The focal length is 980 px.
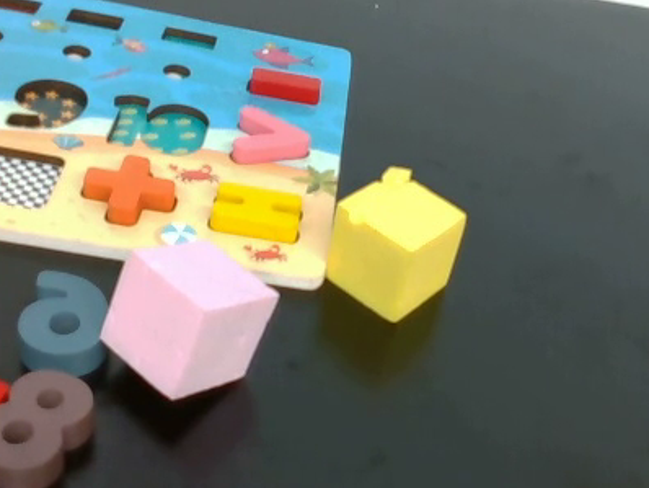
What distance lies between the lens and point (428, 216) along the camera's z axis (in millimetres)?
299

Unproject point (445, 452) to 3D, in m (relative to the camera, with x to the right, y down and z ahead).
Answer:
(0.034, 0.059, 0.273)

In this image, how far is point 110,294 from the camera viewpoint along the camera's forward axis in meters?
0.298

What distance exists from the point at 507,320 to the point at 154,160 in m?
0.133

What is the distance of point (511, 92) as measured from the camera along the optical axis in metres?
0.439

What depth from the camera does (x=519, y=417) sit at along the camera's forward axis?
288mm

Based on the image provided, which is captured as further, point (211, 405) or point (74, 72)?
point (74, 72)

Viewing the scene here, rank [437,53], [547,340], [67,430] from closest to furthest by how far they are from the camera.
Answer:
[67,430], [547,340], [437,53]

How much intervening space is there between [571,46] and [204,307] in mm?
308

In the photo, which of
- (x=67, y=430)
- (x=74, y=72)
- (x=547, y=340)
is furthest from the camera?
(x=74, y=72)

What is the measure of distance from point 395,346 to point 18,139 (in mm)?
147

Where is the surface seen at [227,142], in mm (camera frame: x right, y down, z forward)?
(-35, -37, 360)

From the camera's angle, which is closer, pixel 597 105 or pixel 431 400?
pixel 431 400

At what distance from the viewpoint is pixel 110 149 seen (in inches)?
13.58

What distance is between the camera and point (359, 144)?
1.251 ft

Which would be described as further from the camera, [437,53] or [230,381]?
[437,53]

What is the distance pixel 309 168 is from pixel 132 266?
0.119 m

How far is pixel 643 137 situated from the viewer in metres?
0.425

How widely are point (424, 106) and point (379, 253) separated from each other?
5.32 inches

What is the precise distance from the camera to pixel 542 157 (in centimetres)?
40.0

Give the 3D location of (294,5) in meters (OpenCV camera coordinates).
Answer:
(-0.014, -0.109, 0.461)

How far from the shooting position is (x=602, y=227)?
14.50 inches

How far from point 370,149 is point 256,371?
12.7cm
